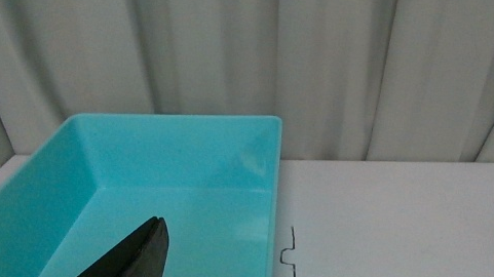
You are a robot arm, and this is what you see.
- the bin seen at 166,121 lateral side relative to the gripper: Left.
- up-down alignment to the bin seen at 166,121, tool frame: Down by 5.9 in.
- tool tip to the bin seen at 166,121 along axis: 13.1 in.
